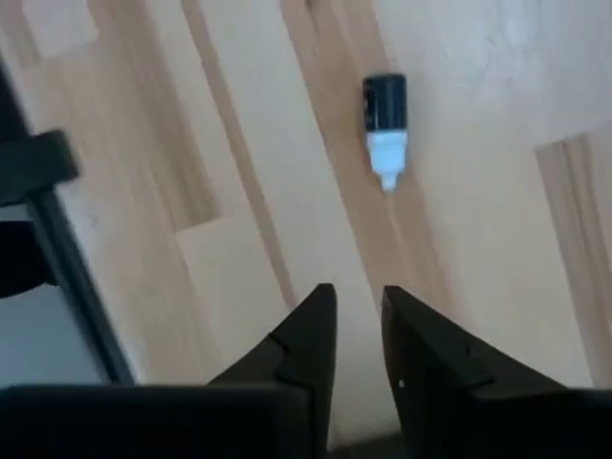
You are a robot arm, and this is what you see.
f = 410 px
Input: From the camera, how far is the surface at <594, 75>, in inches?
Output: Approx. 7 inches.
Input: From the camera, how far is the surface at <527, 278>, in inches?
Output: Approx. 8 inches.
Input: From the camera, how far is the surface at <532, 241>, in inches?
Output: Approx. 7 inches.
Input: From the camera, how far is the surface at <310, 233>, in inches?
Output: Approx. 8 inches.
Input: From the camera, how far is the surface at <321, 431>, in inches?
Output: Approx. 3 inches.
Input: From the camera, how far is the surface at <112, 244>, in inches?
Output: Approx. 9 inches.
